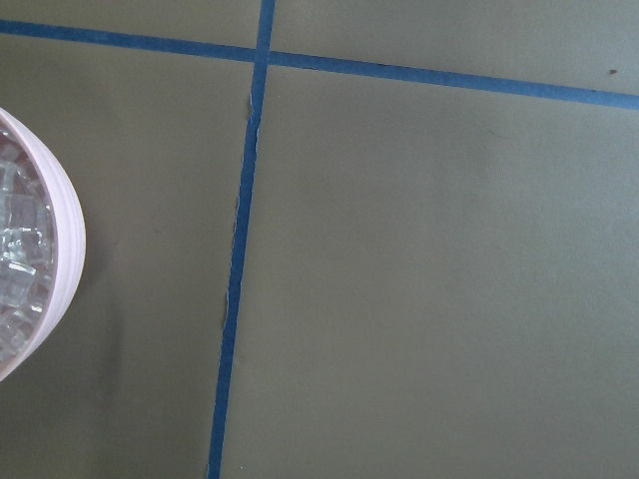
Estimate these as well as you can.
<question>Looking at this photo, what's the depth of point (526, 98)? (Unit: cm)</question>
<answer>34.5 centimetres</answer>
<question>How far is point (526, 98) to point (291, 52)? (Unit: cm)</question>
<answer>17.9 centimetres</answer>
<question>What distance is point (275, 158) from the camera at? (Unit: cm)</question>
<answer>34.7 centimetres</answer>
<question>I need the actual distance from point (275, 158) to point (211, 264), not the on-screen one. (Unit: cm)</question>
<answer>9.4 centimetres</answer>
<question>distance point (380, 74) and point (618, 15)
(Unit: cm)</question>
<answer>18.3 centimetres</answer>
<question>Is point (163, 298) nearer than 20 centimetres to the camera or not? (yes/no)</question>
<answer>no</answer>
